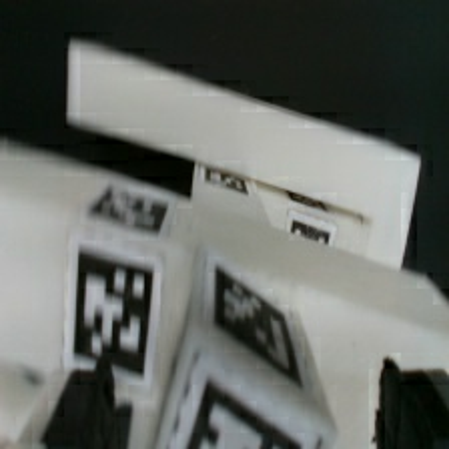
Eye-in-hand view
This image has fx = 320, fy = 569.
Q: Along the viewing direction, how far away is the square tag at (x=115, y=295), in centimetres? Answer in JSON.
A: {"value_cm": 9}
